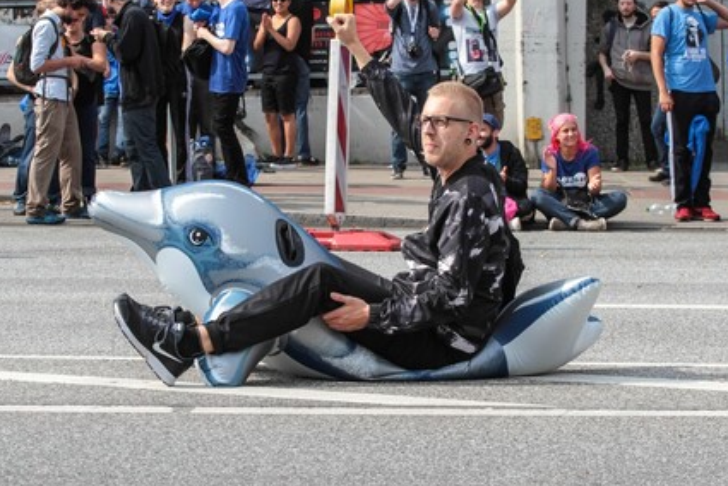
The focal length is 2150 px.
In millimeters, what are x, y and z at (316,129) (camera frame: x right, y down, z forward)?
(-524, -1244, 23513)

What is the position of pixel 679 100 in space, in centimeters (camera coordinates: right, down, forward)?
(256, -116, 1749)

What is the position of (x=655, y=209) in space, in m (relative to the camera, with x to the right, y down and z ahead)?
(2.48, -0.29, 18.37)

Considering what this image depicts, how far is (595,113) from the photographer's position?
23.7 meters

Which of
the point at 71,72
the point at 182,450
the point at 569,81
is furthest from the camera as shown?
the point at 569,81

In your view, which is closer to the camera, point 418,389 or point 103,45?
point 418,389

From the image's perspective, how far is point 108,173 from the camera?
2160 centimetres

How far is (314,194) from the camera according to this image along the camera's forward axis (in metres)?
20.0

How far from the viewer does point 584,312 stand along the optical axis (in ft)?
29.4

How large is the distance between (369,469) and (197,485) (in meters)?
0.61

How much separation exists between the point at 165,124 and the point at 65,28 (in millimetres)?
1577

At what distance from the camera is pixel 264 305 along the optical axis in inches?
332

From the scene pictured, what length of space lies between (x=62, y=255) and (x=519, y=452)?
794 cm

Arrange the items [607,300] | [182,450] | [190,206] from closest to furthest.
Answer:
[182,450] → [190,206] → [607,300]

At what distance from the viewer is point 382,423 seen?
316 inches

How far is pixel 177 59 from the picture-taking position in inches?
716

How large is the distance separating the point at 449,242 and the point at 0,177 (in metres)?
13.6

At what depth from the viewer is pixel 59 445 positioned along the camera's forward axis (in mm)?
7597

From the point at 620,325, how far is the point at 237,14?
28.1ft

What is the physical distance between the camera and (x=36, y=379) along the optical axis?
9.07 meters

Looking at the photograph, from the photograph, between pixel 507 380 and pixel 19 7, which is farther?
pixel 19 7

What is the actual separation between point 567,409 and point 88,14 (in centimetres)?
1003

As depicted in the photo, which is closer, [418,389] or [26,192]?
[418,389]
